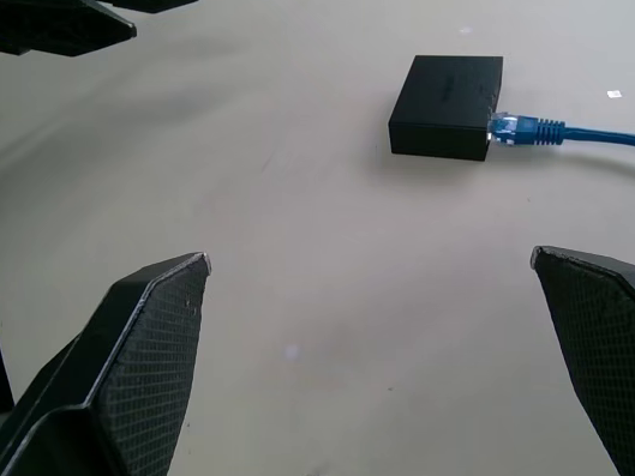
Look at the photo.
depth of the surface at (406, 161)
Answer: 22.0 cm
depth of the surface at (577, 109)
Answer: 21.1 cm
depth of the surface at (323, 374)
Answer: 16.1 cm
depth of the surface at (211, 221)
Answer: 22.6 cm
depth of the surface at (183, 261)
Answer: 9.0 cm
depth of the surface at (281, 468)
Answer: 14.5 cm
